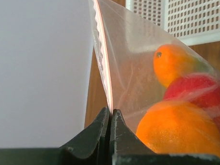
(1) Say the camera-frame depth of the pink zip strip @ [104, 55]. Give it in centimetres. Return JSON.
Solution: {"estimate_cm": 15.2}
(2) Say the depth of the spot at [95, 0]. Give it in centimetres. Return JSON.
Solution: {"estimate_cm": 16.0}
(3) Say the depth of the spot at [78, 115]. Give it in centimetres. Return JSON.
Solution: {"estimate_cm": 84.2}
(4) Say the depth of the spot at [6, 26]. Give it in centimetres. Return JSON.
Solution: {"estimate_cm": 64.3}
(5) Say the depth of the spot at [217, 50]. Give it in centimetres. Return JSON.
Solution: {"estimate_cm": 37.1}
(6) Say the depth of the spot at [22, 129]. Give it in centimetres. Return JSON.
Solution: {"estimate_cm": 72.1}
